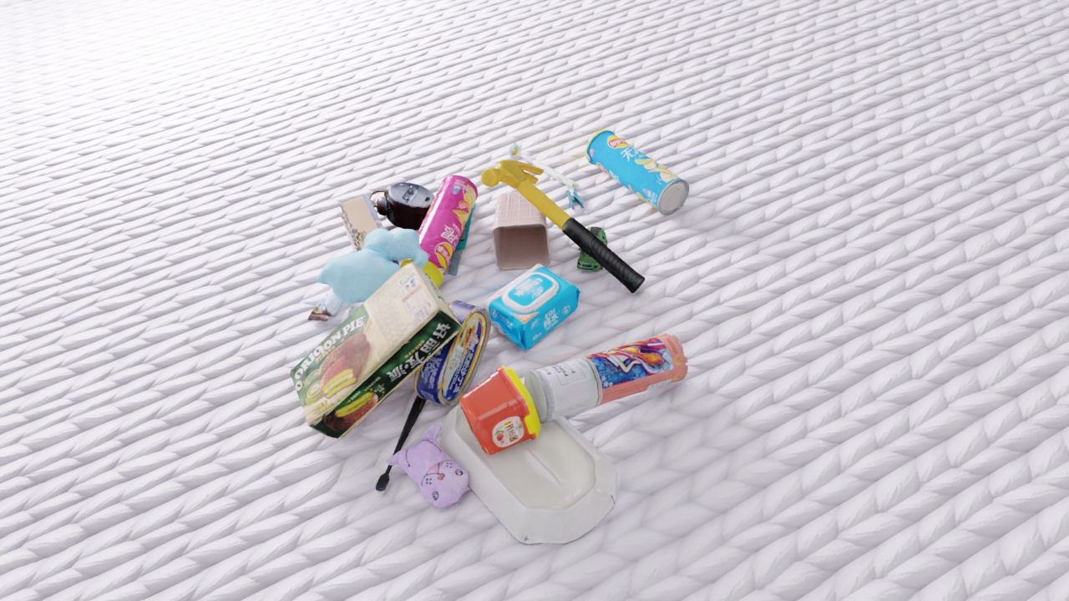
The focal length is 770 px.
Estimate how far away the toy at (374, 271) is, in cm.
116.3
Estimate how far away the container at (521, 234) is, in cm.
127.8
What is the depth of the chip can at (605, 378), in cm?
101.9
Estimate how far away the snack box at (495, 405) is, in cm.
96.0
